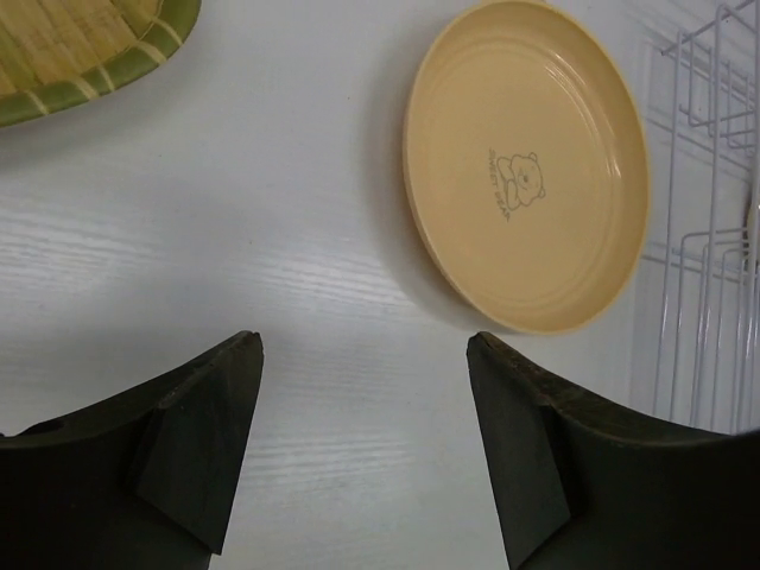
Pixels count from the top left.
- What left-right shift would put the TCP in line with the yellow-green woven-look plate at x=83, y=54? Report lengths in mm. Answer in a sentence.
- The sideways correction needed to align the end effector with the yellow-green woven-look plate at x=83, y=54 is 103 mm left.
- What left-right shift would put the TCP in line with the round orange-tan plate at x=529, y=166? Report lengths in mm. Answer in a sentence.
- The sideways correction needed to align the end effector with the round orange-tan plate at x=529, y=166 is 100 mm right.
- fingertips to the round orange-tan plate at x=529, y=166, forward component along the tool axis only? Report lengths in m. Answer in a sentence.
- The axial distance from the jaws to the round orange-tan plate at x=529, y=166 is 0.169 m.
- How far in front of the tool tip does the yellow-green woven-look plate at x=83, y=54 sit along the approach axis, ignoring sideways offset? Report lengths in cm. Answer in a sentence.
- Ignoring sideways offset, the yellow-green woven-look plate at x=83, y=54 is ahead of the fingertips along the gripper's pointing direction by 9.2 cm.
